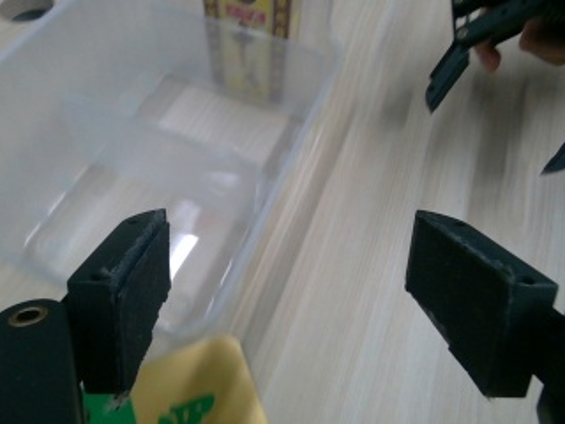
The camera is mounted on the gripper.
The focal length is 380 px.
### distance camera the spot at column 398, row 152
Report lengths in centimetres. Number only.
28.9

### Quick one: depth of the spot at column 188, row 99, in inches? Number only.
11.6

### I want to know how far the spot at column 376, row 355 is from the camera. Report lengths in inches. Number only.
8.4

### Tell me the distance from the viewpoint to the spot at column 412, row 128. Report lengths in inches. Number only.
11.9

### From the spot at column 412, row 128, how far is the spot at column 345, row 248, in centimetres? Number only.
12.2

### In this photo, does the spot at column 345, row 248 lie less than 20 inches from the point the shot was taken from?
yes

